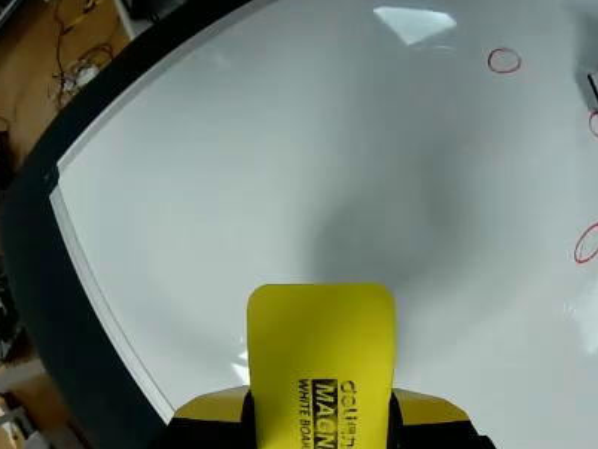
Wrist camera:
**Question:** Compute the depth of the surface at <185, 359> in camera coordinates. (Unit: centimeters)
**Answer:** approximately 20.0cm

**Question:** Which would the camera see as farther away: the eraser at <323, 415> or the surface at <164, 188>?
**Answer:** the surface at <164, 188>

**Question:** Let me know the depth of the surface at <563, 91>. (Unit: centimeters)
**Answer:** approximately 17.6cm

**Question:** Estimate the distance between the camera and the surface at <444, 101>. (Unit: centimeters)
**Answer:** approximately 18.9cm

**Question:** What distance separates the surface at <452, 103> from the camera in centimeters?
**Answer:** approximately 18.9cm

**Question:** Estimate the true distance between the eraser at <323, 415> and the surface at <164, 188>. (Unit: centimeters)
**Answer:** approximately 18.5cm

